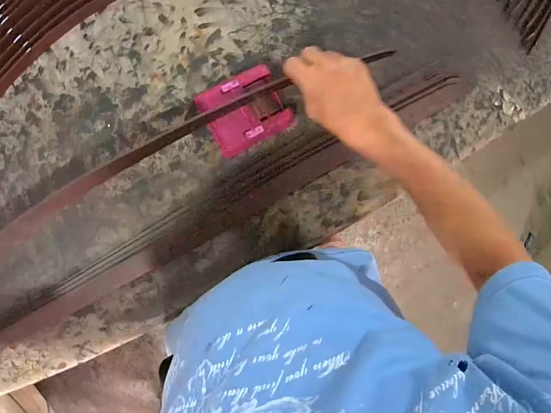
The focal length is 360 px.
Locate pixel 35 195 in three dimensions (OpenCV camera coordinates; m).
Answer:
(-0.369, -0.021, 0.475)

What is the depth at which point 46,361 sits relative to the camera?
0.495 meters

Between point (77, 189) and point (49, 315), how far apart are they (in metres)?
0.219

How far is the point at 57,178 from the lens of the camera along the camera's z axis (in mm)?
480

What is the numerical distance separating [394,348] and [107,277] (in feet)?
1.417

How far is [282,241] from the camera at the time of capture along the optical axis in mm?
557

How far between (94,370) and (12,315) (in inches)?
37.07

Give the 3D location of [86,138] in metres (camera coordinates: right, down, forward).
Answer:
(-0.279, -0.106, 0.484)

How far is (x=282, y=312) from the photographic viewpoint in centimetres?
32.9

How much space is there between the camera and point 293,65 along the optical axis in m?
0.413

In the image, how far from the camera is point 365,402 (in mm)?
213

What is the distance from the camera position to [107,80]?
0.482 m

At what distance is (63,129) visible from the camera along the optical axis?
476 mm

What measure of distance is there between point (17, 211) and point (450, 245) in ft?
1.988

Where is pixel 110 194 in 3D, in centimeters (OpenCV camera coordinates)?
(-24.4, -1.9, 50.0)

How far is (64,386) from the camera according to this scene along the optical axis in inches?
49.78
